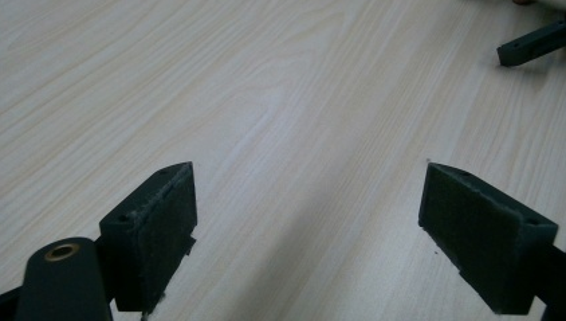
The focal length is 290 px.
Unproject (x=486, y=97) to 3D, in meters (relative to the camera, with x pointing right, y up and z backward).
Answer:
(0.159, 0.049, -0.225)

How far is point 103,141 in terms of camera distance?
0.188m

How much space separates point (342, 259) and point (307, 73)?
0.453 ft

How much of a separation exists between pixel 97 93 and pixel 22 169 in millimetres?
66

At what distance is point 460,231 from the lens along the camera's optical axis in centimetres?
7.9

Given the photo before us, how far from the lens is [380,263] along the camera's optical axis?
0.164 m

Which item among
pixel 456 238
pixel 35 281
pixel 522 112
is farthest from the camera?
pixel 522 112

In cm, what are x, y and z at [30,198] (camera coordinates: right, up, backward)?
(-14.7, -2.2, -16.8)

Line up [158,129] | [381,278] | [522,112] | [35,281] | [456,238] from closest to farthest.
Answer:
[35,281]
[456,238]
[381,278]
[158,129]
[522,112]

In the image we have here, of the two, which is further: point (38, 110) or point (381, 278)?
point (38, 110)

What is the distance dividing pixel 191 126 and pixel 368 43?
0.528 ft

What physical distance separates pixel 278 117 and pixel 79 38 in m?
0.172

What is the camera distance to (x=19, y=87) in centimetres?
20.3

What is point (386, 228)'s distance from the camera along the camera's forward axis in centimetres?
17.3

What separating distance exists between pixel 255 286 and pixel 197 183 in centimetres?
6.9

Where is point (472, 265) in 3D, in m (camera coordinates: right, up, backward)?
(0.050, -0.027, -0.075)

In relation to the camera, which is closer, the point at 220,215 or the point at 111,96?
the point at 220,215

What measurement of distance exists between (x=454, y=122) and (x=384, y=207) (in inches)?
3.57

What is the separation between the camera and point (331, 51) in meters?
0.237

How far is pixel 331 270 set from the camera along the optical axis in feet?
0.527

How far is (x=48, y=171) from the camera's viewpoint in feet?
0.578

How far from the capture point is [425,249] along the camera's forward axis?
0.555ft
